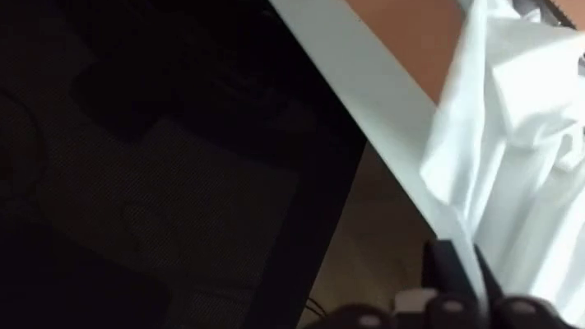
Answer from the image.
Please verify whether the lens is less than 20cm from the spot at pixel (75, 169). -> no
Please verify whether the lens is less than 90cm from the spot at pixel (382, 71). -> yes
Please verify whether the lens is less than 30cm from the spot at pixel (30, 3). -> no
